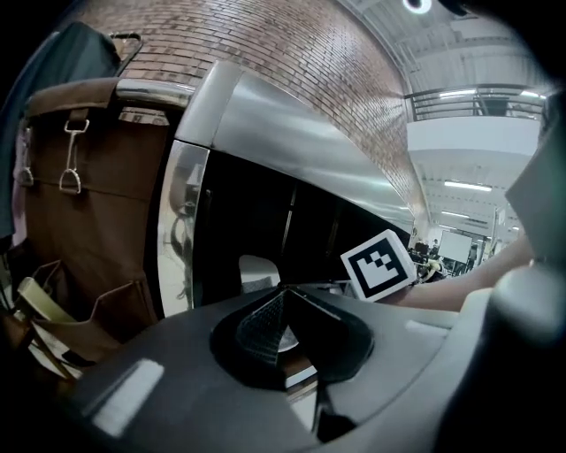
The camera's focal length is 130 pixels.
### I want to know how far the point at (x=264, y=104) is from the camera.
8.9 cm

### From the grey slipper at (x=258, y=271), how far is the point at (x=271, y=116)?
33.7 cm

### How far is the point at (x=313, y=127) away from the point at (x=395, y=183)?
207.2 cm

### Is the grey slipper at (x=258, y=271) nearer than 60 cm to the camera or not?
yep

### Need depth of the point at (x=271, y=116) from the camera.
9.4 cm

### depth from camera for the point at (x=395, y=183)
146.1 cm

### From where this photo was taken, how far away is the point at (x=178, y=215)?
7.6 cm

### Could you estimate how far the point at (x=313, y=127) is from the camera?
11.5 cm

